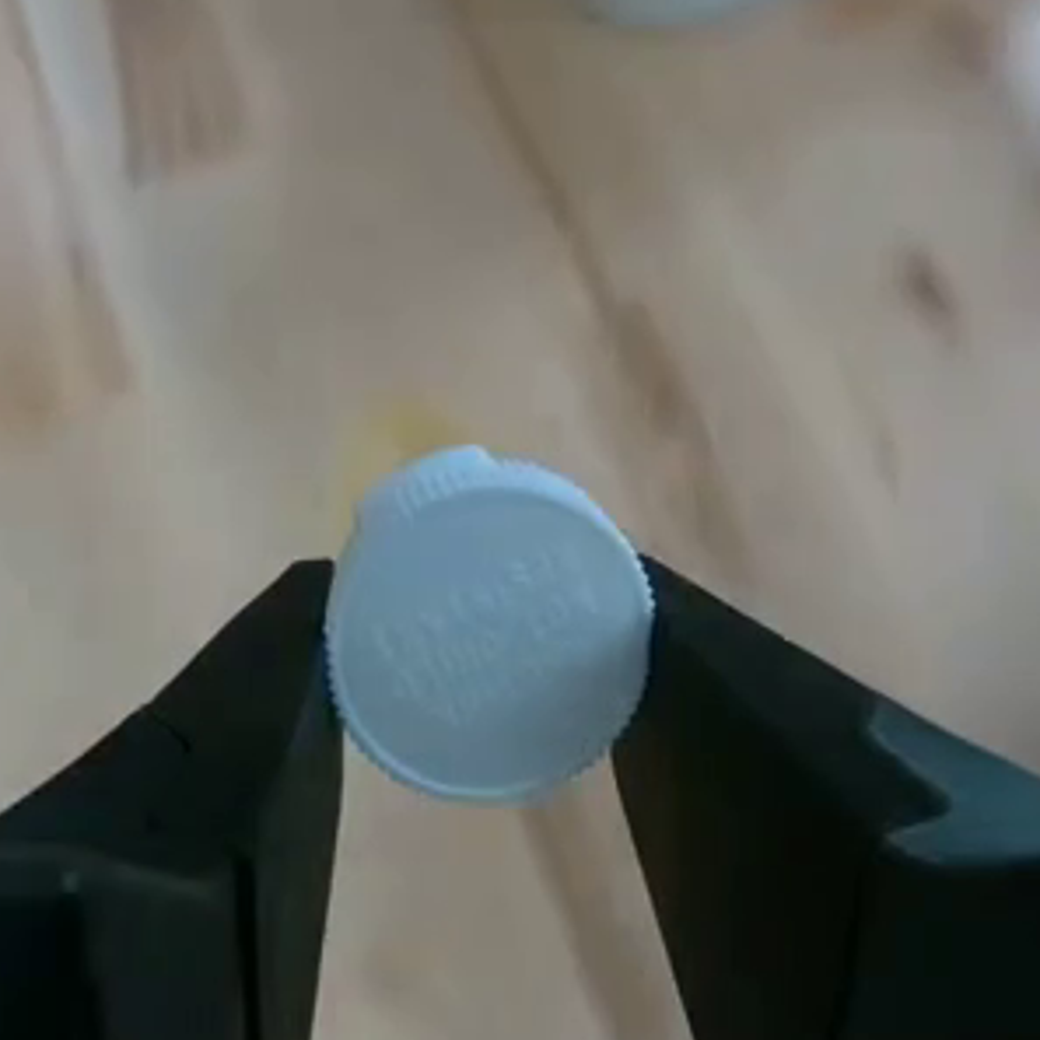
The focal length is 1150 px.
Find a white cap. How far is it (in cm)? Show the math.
Position in the image: (488, 590)
Edges: (441, 796), (535, 466)
Apparent span = sqrt((535 - 441)^2 + (796 - 466)^2) = 343 px
True span: about 2.7 cm
Distance = focal length * true span / apparent span = 1150 * 2.7 / 343 = 9.1 cm
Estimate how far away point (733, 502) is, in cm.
23.7
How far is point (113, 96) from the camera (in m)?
0.268
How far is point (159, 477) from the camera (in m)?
0.238
